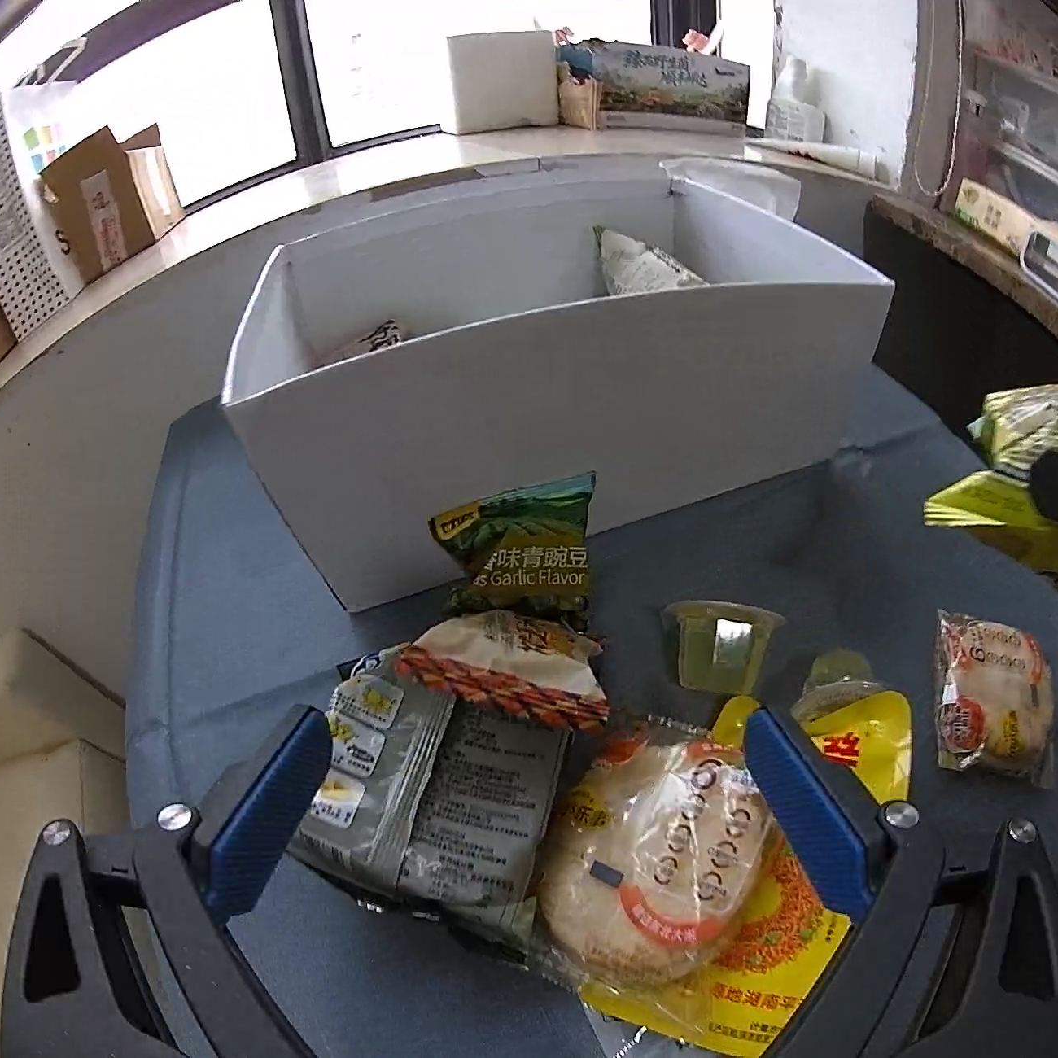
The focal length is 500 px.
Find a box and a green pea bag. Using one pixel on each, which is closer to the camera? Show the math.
Box: pixel (552, 408), depth ≈ 16.9 cm
Green pea bag: pixel (527, 546), depth ≈ 19.2 cm
Comparison: 16.9 < 19.2
Answer: box
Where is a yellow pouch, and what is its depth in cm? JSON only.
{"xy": [780, 953], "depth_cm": 9.9}
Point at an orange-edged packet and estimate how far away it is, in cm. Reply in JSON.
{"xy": [511, 660], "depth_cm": 14.0}
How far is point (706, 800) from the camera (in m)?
0.125
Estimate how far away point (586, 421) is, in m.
0.180
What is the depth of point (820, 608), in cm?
20.7
